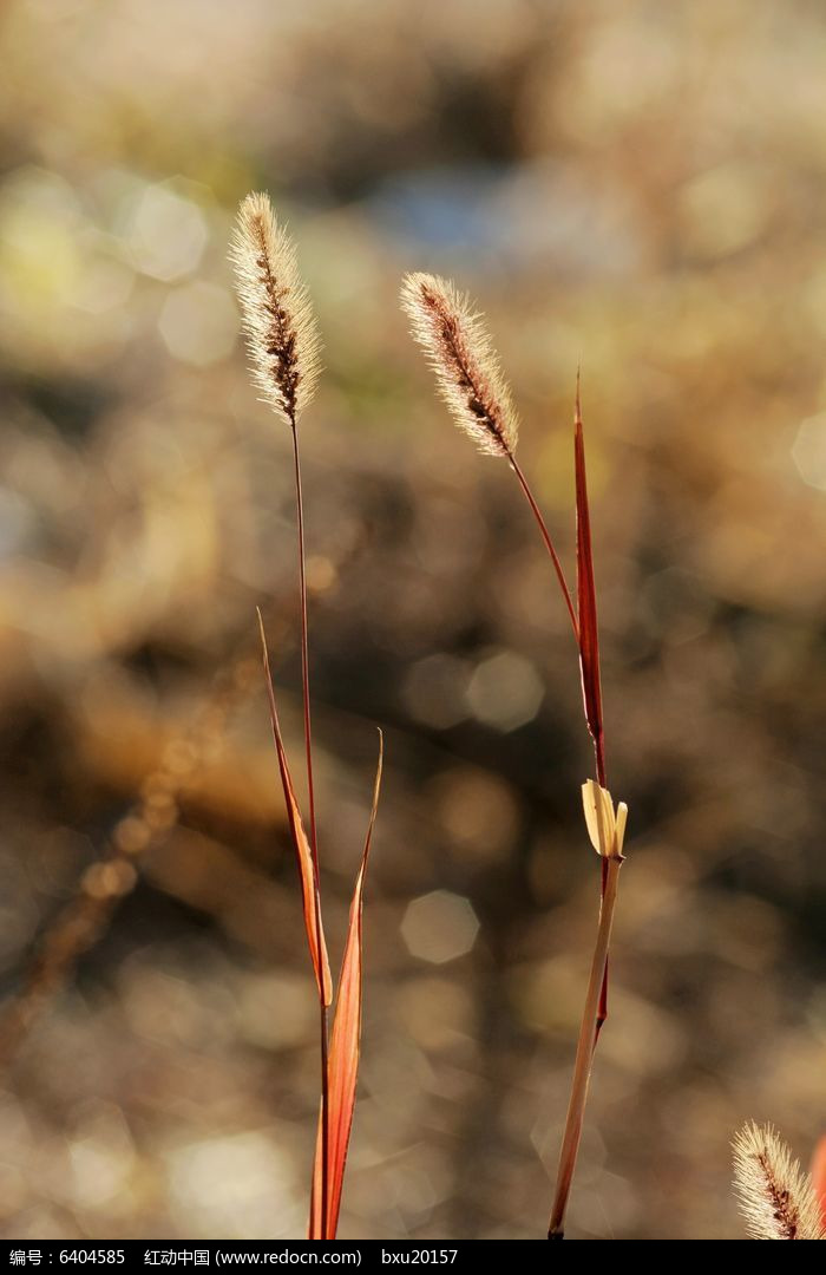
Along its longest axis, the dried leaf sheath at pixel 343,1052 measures 0.115 meters.
